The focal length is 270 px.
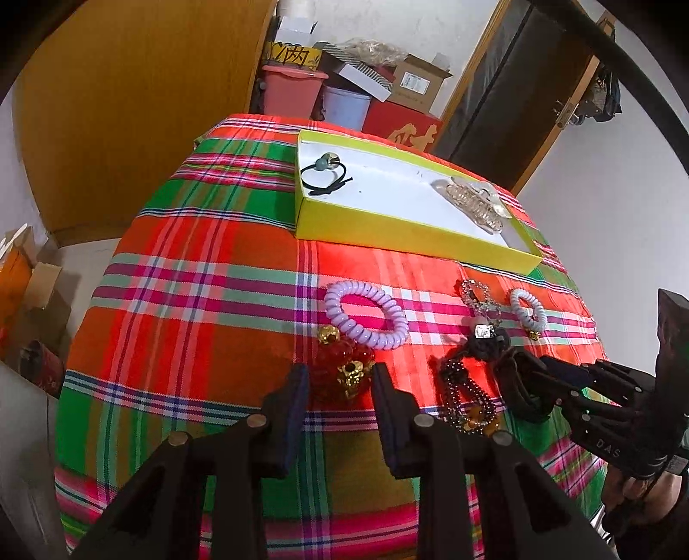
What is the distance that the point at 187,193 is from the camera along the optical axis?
0.182m

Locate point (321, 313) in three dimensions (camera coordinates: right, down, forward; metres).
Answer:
(-0.012, 0.008, 0.155)

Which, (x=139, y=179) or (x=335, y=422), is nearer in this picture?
(x=335, y=422)

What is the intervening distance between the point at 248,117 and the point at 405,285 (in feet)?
1.160

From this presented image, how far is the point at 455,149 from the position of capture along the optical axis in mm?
1590

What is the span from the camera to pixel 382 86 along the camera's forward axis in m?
0.737

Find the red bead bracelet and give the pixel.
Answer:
(327,381)

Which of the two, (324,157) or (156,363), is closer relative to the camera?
(156,363)

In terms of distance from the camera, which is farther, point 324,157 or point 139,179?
point 139,179

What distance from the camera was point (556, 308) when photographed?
25.4cm

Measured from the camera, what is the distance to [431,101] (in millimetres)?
901

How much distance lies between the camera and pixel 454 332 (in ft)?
0.583

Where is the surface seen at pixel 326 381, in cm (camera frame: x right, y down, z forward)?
(-0.8, 3.9, 12.6)

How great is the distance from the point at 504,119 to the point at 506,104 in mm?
139

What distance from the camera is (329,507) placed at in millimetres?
94

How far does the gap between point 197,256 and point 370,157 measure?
0.755 feet

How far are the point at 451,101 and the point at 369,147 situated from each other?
127.5 cm

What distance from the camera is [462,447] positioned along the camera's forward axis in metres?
0.069
